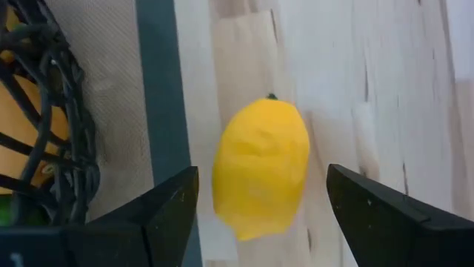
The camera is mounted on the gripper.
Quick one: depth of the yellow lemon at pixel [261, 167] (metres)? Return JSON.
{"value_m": 0.103}
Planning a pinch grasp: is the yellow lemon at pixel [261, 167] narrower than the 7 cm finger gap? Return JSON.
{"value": true}
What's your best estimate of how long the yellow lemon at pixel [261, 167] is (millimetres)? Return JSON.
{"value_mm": 65}
